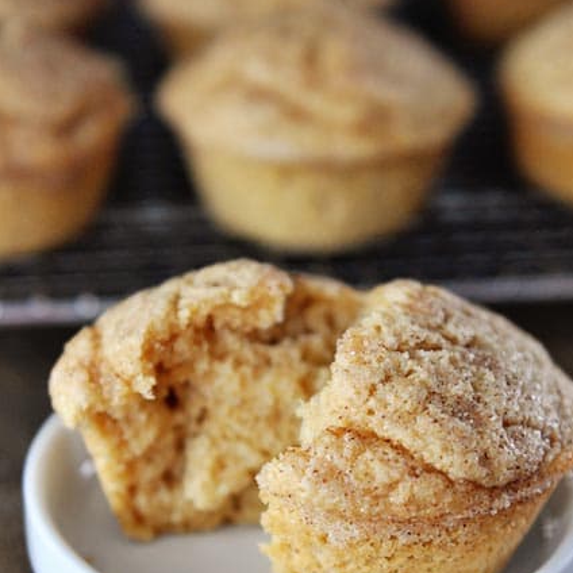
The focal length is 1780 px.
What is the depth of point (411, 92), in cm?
48.4
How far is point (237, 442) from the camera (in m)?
0.355
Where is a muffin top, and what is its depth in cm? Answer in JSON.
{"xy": [319, 89], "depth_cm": 47.3}
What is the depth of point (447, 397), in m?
0.315
